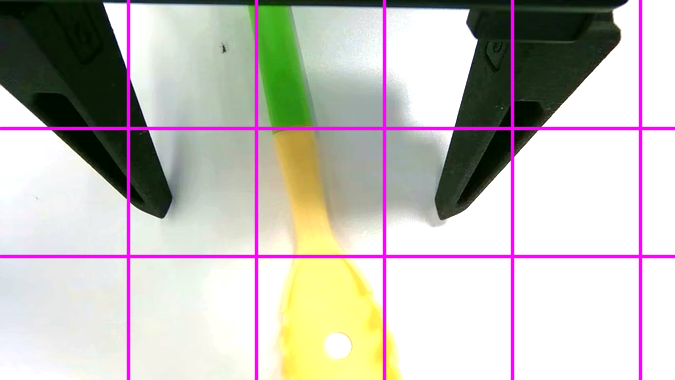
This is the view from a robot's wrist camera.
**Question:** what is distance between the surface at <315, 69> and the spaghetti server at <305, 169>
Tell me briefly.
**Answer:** Roughly 40 mm in a straight line.

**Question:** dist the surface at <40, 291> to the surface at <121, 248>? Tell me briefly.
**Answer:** About 30 mm, straight-line.

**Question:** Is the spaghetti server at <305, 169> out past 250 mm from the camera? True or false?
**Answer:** False

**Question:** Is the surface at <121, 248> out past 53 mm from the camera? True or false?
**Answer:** True

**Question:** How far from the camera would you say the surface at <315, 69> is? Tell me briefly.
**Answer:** Depth: 128 mm.

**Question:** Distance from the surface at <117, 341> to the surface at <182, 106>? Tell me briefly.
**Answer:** Straight line: 84 mm.

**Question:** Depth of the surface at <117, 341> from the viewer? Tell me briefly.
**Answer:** Roughly 113 mm.

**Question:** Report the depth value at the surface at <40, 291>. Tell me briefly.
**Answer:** 115 mm or so.

